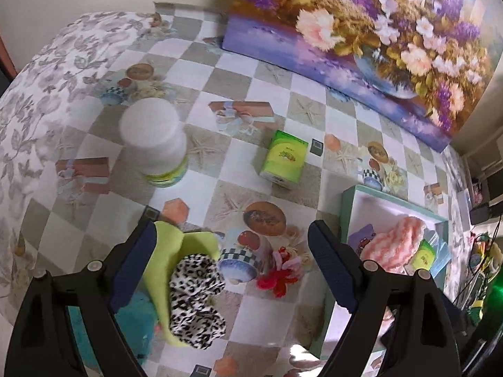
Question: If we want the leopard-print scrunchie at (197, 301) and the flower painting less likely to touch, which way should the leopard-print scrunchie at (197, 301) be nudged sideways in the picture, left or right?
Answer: left

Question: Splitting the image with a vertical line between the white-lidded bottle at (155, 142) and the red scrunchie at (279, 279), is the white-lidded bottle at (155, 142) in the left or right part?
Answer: left

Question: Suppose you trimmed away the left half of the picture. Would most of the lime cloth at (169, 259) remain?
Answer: no

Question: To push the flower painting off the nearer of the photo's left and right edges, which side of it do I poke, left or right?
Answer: left

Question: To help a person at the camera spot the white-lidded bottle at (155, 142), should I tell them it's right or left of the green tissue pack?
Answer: left

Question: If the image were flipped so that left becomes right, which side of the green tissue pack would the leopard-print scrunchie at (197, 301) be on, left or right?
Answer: right

